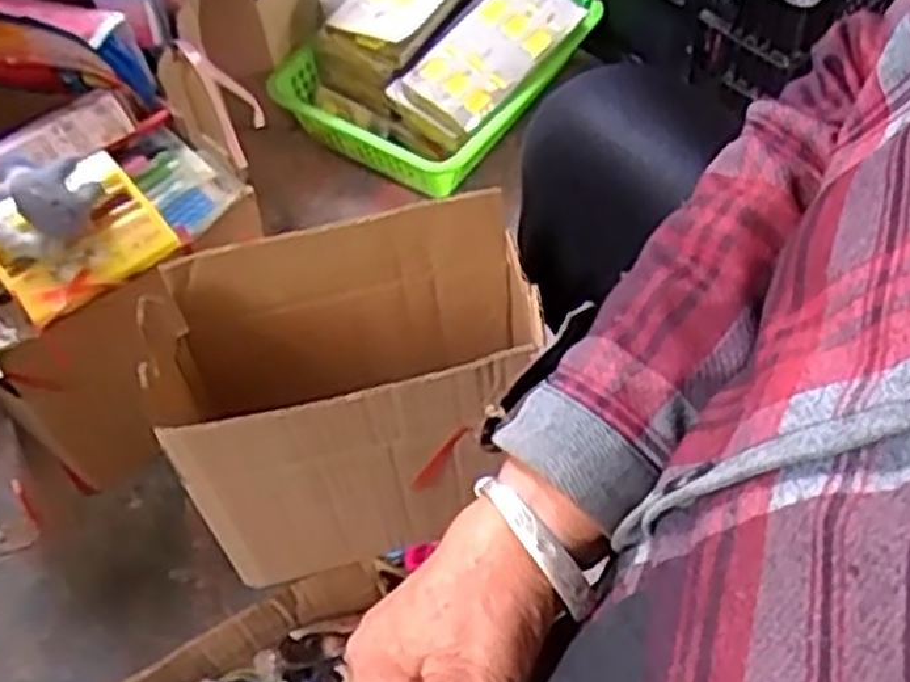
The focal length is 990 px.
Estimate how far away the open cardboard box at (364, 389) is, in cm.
57.6
